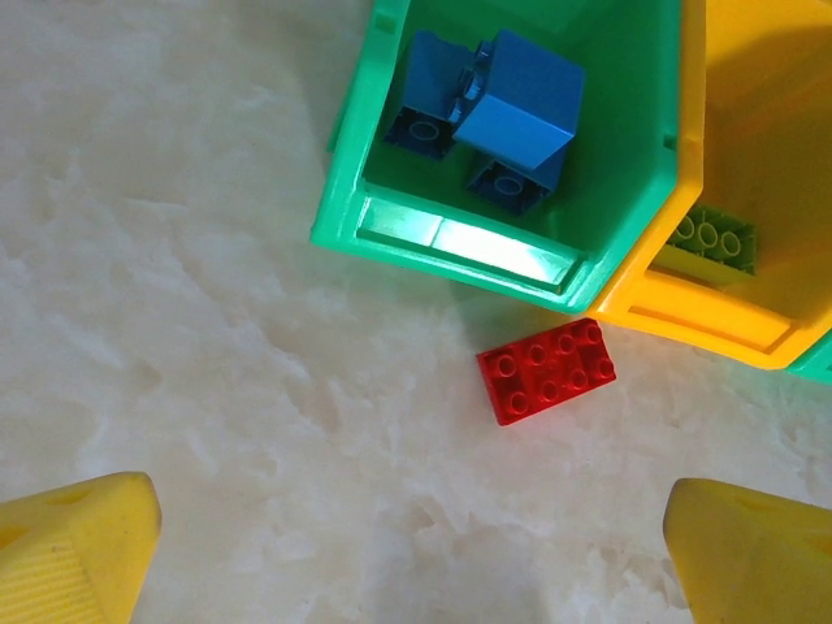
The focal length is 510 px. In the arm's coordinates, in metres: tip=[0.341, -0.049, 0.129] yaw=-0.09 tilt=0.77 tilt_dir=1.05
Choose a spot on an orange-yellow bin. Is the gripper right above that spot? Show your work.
Orange-yellow bin: pixel (763, 111)
Where the gripper would land: (299, 468)
Error right in the picture: about 0.247 m
Error up in the picture: about 0.194 m
Picture right, in the arm's axes = (cos(yaw), sin(yaw)) = (cos(-0.09), sin(-0.09)) = (0.996, -0.090)
Picture up, in the arm's axes = (-sin(yaw), cos(yaw)) = (0.090, 0.996)
Move = error right * picture right + error up * picture up = 0.247 * (0.996, -0.090) + 0.194 * (0.090, 0.996) = (0.263, 0.171) m
Goal = tip + move = (0.341, -0.049) + (0.263, 0.171) = (0.604, 0.122) m
Distance to move = sqrt(0.263^2 + 0.171^2) = 0.314 m
Lined up (within 0.02 m)? 0.314 >= 0.02, so no
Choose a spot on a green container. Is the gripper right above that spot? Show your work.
Green container: pixel (397, 207)
Where the gripper would land: (299, 468)
Error right in the picture: about 0.022 m
Error up in the picture: about 0.092 m
Picture right, in the arm's axes = (cos(yaw), sin(yaw)) = (cos(-0.09), sin(-0.09)) = (0.996, -0.090)
Picture up, in the arm's axes = (-sin(yaw), cos(yaw)) = (0.090, 0.996)
Move = error right * picture right + error up * picture up = 0.022 * (0.996, -0.090) + 0.092 * (0.090, 0.996) = (0.030, 0.090) m
Goal = tip + move = (0.341, -0.049) + (0.030, 0.090) = (0.371, 0.041) m
Distance to move = sqrt(0.030^2 + 0.090^2) = 0.095 m
Lined up (within 0.02 m)? 0.095 >= 0.02, so no
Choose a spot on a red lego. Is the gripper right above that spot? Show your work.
Red lego: pixel (555, 364)
Where the gripper would land: (299, 468)
Error right in the picture: about 0.106 m
Error up in the picture: about 0.044 m
Picture right, in the arm's axes = (cos(yaw), sin(yaw)) = (cos(-0.09), sin(-0.09)) = (0.996, -0.090)
Picture up, in the arm's axes = (-sin(yaw), cos(yaw)) = (0.090, 0.996)
Move = error right * picture right + error up * picture up = 0.106 * (0.996, -0.090) + 0.044 * (0.090, 0.996) = (0.110, 0.034) m
Goal = tip + move = (0.341, -0.049) + (0.110, 0.034) = (0.451, -0.015) m
Distance to move = sqrt(0.110^2 + 0.034^2) = 0.115 m
Lined up (within 0.02 m)? 0.115 >= 0.02, so no
